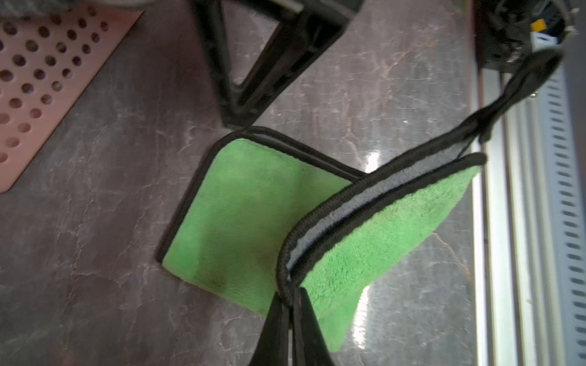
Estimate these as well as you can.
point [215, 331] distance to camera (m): 0.181
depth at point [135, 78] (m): 0.227
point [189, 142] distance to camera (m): 0.216
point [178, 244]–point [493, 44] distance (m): 0.437
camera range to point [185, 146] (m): 0.215
